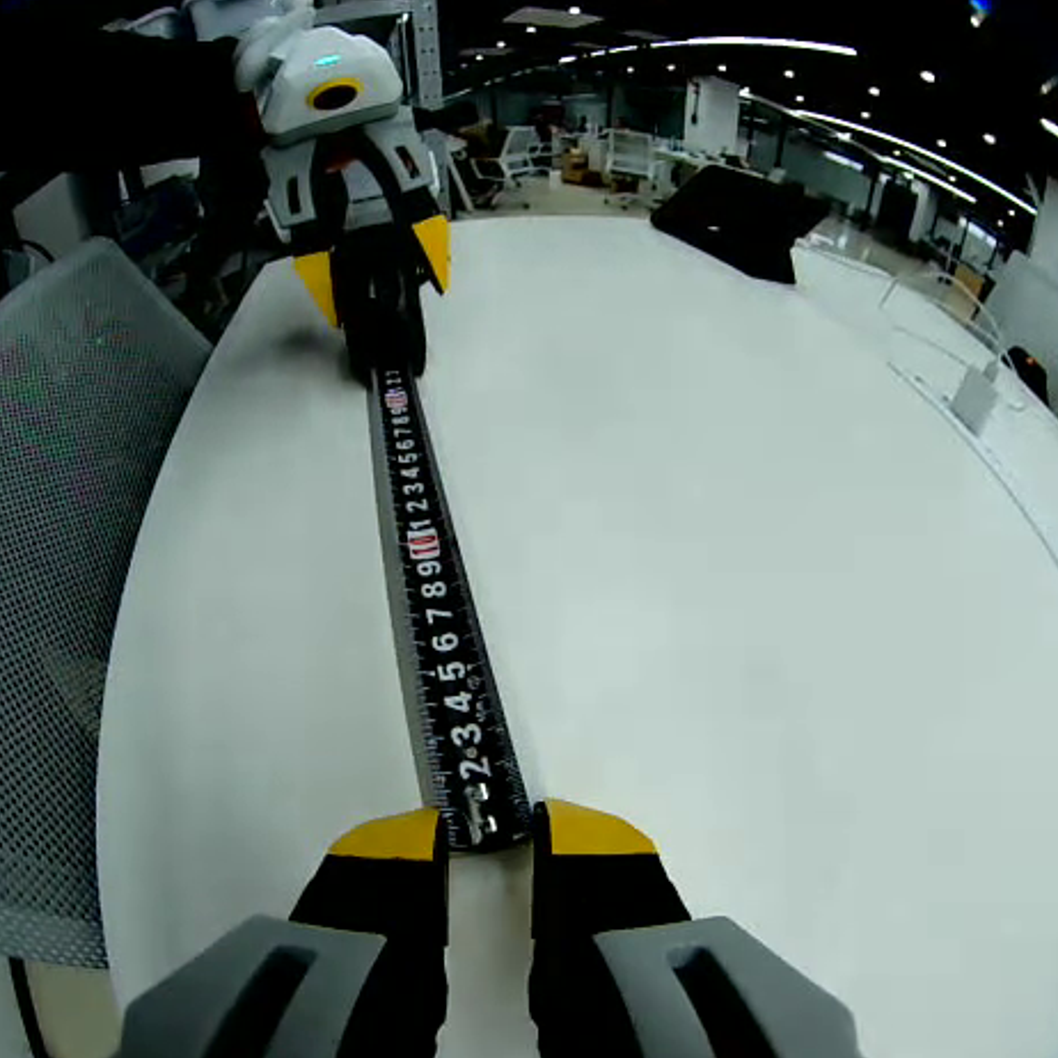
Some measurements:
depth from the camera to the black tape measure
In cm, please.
13.0

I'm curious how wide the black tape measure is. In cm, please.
2.5

